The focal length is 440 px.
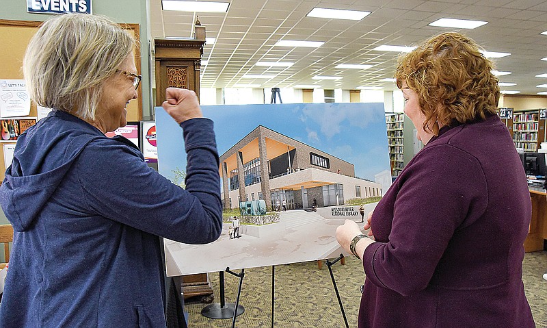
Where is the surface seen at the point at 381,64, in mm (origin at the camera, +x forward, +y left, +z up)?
(11164, -2748, 2547)

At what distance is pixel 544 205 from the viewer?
503cm

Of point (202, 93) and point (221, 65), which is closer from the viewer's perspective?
point (221, 65)

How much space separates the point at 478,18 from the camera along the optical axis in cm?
705

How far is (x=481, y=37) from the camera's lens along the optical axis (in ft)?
27.2

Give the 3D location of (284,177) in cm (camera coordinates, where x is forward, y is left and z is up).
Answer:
(206, -5, -6)

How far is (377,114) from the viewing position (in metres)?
2.21

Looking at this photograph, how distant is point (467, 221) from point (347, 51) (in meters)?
8.85

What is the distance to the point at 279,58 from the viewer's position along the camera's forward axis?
10219 mm

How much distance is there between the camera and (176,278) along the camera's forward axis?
2732 millimetres

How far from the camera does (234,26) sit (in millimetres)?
7391

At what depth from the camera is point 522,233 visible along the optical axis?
44.3 inches

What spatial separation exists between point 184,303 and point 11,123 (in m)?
1.89

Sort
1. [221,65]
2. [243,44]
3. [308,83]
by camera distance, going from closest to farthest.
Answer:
[243,44]
[221,65]
[308,83]

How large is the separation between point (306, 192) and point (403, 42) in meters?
7.48

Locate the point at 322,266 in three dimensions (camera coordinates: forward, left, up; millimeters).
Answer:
(4715, -527, -1105)

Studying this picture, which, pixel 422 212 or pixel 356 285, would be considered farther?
pixel 356 285

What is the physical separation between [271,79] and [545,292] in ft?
34.6

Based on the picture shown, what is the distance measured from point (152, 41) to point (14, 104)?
4.98 ft

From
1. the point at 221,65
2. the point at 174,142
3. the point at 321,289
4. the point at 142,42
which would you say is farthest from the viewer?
the point at 221,65

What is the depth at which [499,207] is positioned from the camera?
107cm

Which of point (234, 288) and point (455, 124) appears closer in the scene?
point (455, 124)

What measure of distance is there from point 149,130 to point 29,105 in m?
0.68
